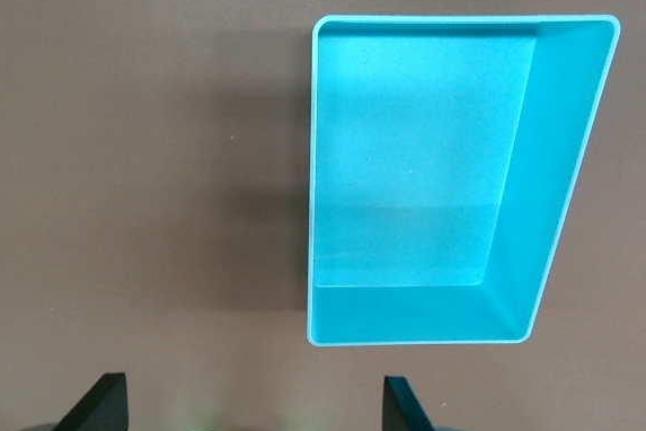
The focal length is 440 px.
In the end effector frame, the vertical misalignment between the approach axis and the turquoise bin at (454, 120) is 5 inches up.
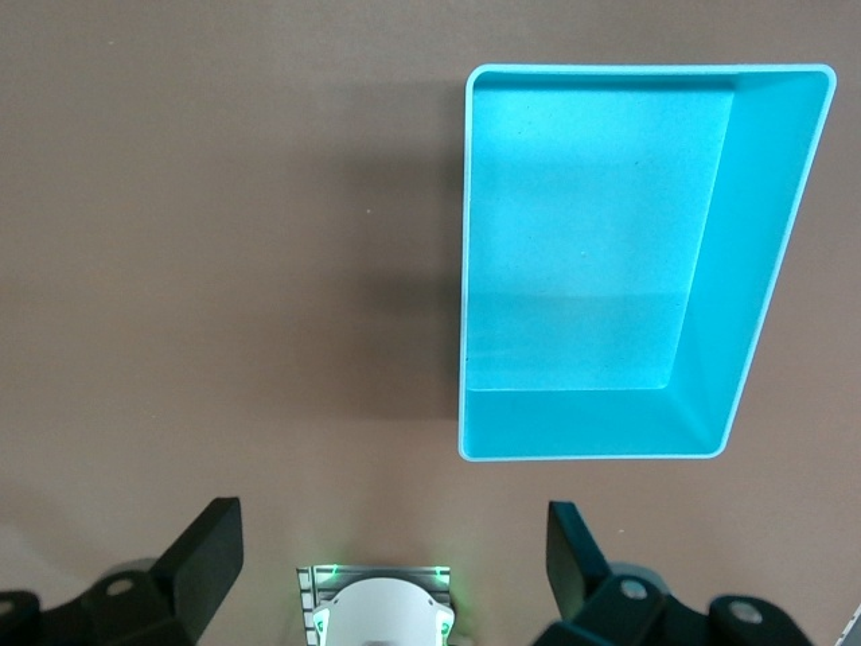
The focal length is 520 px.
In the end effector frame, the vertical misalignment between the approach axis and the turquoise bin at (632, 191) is 6 inches up.
